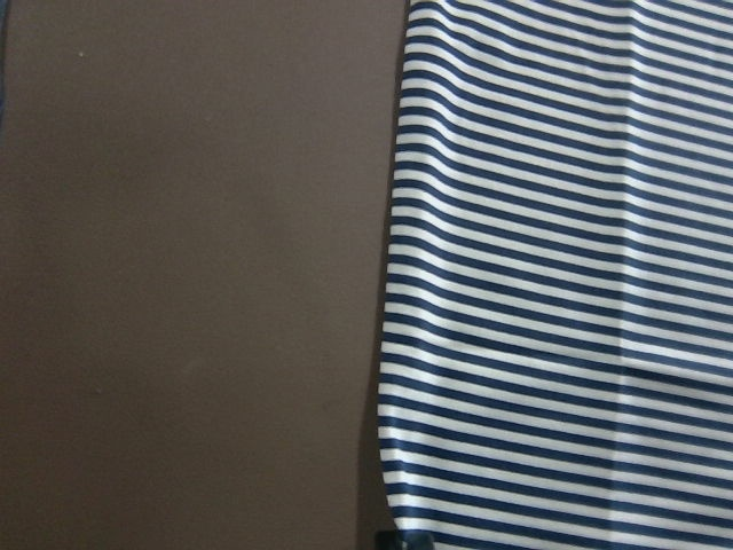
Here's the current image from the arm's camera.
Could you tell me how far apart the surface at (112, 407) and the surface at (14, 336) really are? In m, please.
roughly 0.037 metres
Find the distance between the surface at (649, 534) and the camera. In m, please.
Roughly 0.183 metres from the viewpoint.
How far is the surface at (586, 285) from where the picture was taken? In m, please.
The surface at (586, 285) sits about 0.194 metres away.
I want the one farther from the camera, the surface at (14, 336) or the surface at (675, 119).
The surface at (675, 119) lies farther out.
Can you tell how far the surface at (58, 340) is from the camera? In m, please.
The depth is 0.165 metres.
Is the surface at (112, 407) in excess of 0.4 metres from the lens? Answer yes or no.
No.
